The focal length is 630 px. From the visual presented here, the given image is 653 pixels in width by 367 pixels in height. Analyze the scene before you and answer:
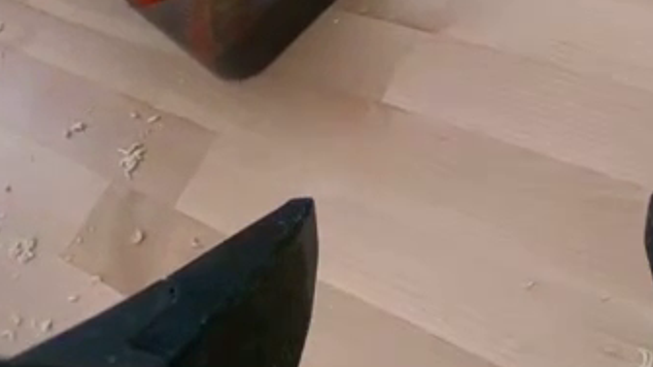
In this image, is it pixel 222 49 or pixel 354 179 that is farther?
pixel 222 49

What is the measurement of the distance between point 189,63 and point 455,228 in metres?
0.198

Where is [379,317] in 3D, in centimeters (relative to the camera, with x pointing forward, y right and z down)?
(28.5, 2.5, 5.9)

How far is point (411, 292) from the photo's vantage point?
0.284 metres

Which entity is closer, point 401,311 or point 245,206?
point 401,311

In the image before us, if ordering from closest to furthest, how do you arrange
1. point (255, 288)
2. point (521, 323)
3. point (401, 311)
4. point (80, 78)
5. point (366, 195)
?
point (255, 288) → point (521, 323) → point (401, 311) → point (366, 195) → point (80, 78)

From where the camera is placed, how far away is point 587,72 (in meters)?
0.291

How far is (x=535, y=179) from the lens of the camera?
28.1 cm

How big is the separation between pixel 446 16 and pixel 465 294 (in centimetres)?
15.3

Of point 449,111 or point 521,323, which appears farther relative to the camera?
point 449,111

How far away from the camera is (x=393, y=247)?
0.969 feet

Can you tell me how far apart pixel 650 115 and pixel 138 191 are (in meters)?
0.268

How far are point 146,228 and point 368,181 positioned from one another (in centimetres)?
12.2

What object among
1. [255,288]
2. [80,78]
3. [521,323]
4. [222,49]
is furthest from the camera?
[80,78]

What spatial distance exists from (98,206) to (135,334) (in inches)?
12.63

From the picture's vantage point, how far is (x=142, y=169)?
0.371 metres

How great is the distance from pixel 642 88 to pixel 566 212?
7.2 cm

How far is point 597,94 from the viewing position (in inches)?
11.24

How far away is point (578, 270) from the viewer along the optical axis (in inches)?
10.18

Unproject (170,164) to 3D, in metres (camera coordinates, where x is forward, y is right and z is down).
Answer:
(0.366, -0.084, -0.012)

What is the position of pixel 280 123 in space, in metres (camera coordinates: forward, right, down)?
(0.348, -0.023, -0.033)

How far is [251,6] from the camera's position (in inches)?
12.97

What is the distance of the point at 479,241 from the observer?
28.0 centimetres
